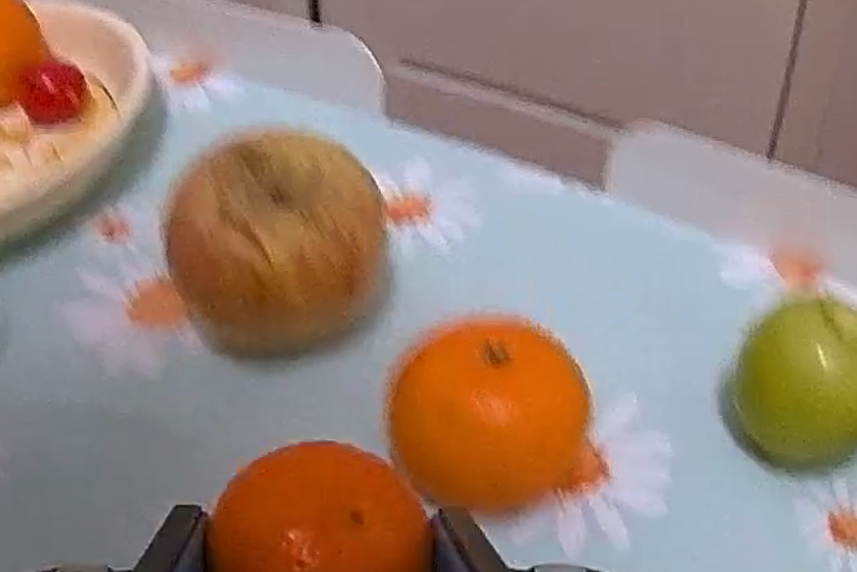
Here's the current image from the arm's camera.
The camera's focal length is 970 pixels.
Would a student be correct in claiming the camera is closer to the apple than to the dark orange at (320, 554)?
Answer: No
Suppose someone insists the apple is not farther from the camera than the dark orange at (320, 554). Are they wrong or right?
Answer: Wrong
